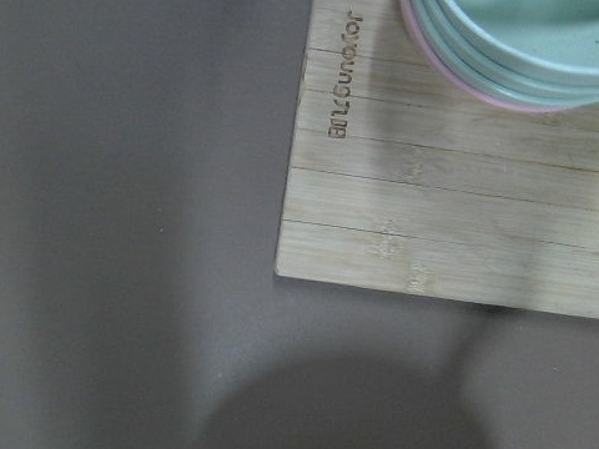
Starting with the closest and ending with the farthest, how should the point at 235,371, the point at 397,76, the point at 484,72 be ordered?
the point at 484,72 < the point at 397,76 < the point at 235,371

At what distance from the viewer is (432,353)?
36.2 centimetres

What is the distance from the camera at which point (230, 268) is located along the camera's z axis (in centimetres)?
34.9

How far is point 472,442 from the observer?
0.37 meters

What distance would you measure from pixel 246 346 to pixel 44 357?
4.90 inches

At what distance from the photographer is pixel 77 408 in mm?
350

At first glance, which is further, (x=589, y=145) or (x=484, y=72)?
(x=589, y=145)

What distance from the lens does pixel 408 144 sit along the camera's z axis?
336 mm

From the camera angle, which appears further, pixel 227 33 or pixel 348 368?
pixel 348 368

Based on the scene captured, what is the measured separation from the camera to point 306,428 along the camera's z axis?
0.36 metres

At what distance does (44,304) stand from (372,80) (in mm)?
237

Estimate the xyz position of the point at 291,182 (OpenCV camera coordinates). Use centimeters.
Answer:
(-0.5, -2.4, 33.4)

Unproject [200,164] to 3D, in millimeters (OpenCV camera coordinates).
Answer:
(-59, -36, 343)

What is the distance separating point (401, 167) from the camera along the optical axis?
0.34 meters

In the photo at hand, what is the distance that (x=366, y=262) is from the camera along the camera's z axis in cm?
34.1

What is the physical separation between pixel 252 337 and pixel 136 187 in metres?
0.12

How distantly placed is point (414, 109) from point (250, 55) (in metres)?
0.10

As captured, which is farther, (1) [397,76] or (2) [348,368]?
(2) [348,368]

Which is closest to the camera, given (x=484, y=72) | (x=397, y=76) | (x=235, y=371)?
(x=484, y=72)

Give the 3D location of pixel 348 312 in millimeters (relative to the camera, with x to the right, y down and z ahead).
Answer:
(30, 54, 357)

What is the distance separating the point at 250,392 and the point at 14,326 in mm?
150

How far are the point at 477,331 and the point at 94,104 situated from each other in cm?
27.0

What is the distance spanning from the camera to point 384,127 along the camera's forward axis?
334 mm
